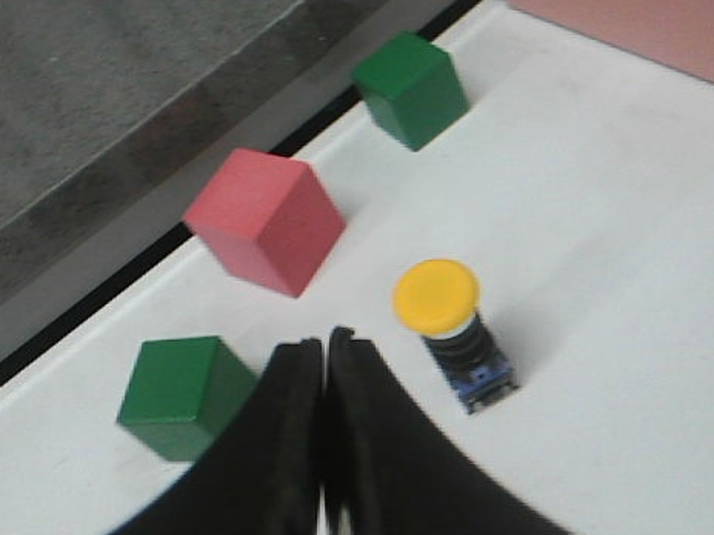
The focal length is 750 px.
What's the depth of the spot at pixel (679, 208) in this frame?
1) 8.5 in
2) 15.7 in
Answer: 2
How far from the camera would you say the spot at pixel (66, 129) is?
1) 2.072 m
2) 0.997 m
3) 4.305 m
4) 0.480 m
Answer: 4
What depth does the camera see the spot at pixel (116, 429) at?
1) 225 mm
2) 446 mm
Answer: 2
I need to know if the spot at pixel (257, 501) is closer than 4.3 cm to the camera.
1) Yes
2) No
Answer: 2
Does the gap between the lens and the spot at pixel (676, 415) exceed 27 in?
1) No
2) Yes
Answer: 1
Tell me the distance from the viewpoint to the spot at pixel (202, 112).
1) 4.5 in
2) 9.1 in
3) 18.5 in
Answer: 3
